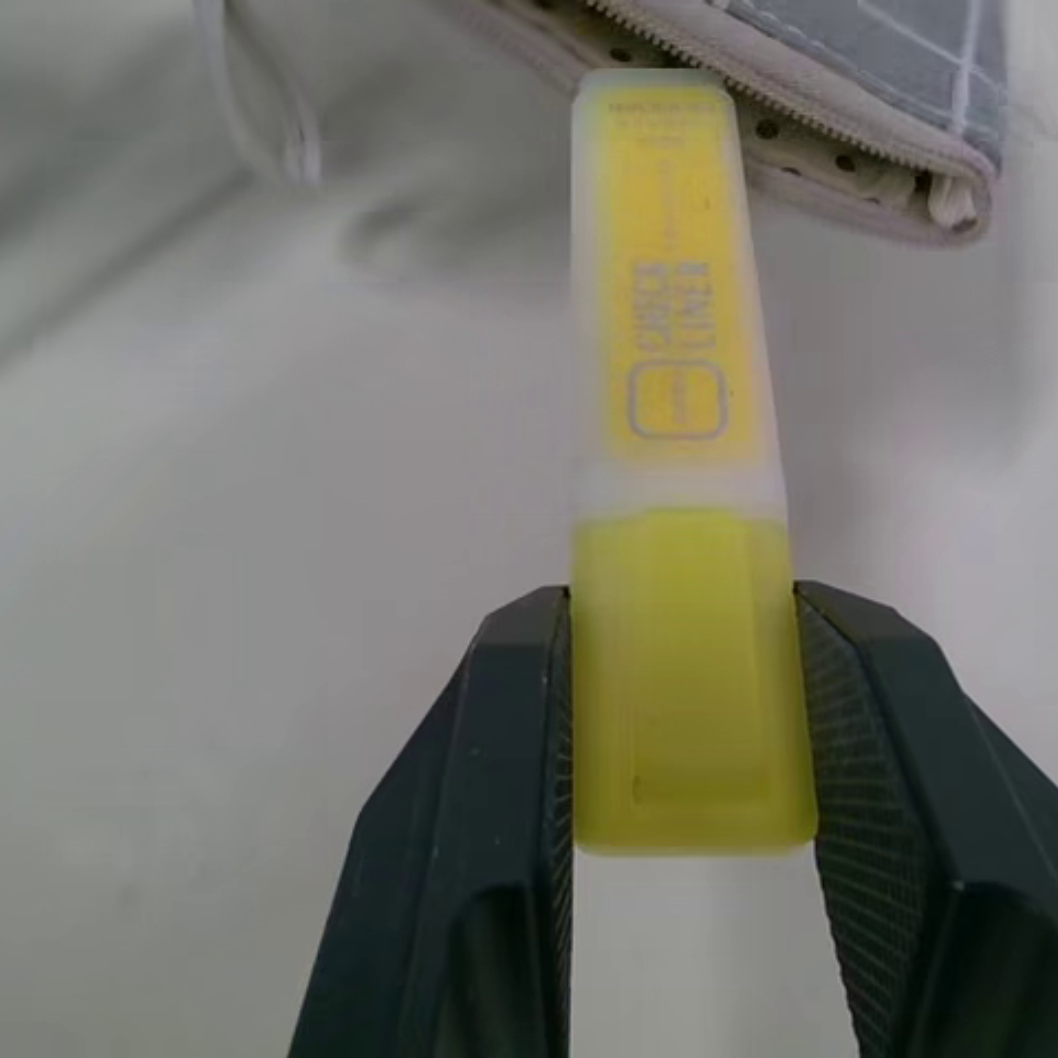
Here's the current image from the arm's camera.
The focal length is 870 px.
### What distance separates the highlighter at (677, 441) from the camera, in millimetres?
99 millimetres

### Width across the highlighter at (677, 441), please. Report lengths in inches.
0.9 inches

